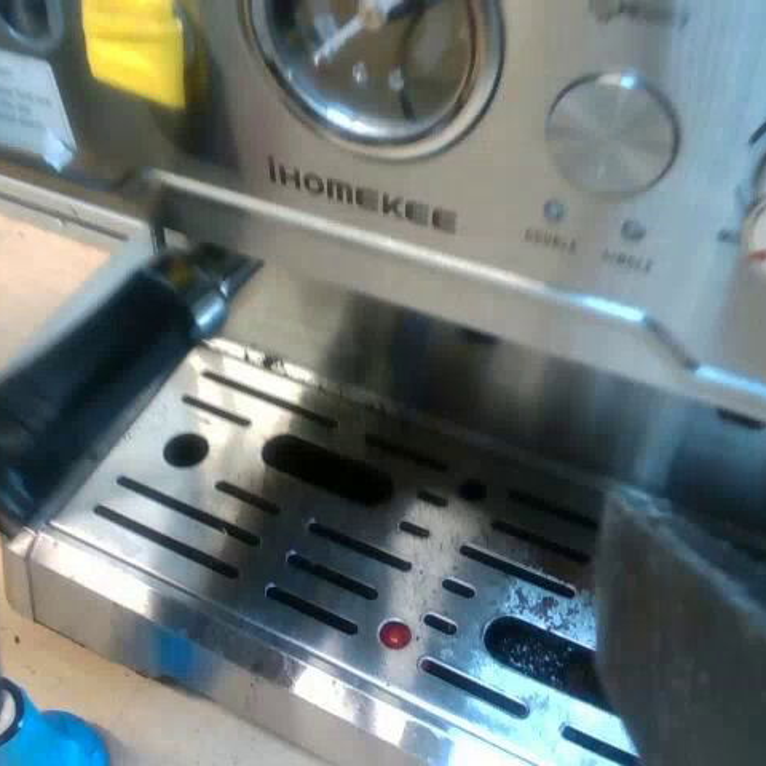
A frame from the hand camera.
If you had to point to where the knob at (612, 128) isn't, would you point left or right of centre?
Left.

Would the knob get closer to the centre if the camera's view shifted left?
No.

